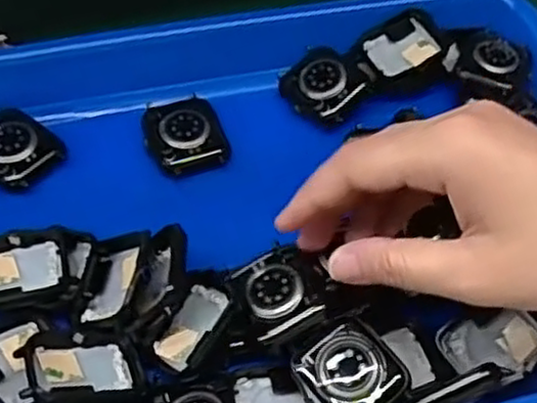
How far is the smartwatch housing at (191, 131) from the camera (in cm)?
35.9
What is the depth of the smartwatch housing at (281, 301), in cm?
29.8
